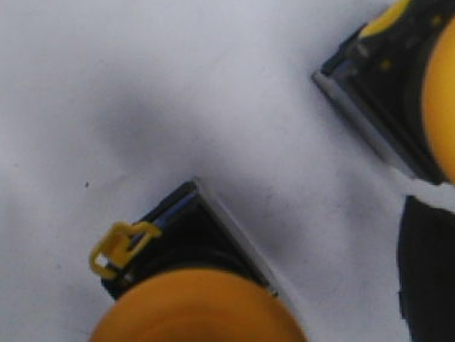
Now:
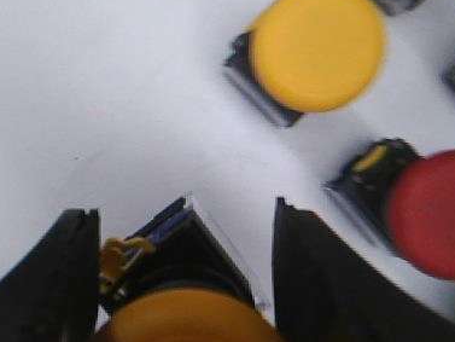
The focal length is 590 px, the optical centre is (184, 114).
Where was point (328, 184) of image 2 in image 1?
hidden
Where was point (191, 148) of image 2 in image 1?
[256, 181]
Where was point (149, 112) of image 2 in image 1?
[199, 125]
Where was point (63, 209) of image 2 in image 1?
[66, 252]
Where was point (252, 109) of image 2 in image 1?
[351, 133]
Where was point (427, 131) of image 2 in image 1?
out of view
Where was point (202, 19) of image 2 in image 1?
out of view
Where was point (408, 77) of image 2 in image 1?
out of view
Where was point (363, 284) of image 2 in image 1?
on the gripper
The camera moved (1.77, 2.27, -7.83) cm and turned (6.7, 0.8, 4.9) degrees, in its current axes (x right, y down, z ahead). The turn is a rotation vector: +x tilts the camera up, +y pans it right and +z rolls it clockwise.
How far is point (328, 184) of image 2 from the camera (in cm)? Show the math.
Match in image 1: hidden, so can't triangulate
Estimated depth ≈ 23.7 cm
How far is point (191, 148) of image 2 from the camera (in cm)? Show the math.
Match in image 1: (256, 181)
Lens distortion: small
With the camera's turn undone = (256, 181) rotated by (-6.7, -0.8, -4.9) degrees = (258, 246)
Disparity in y = 246 - 148 = 98 px
Pixels from centre = 246 - 114 = 132 px
Depth = (focal length * move down - pixels from centre * move ahead) / disparity = (590 * 2.27 - 132 * (-7.83)) / 98 = (1339.3 - (-1033.56)) / 98 = 2372.86 / 98 = 24.2 cm
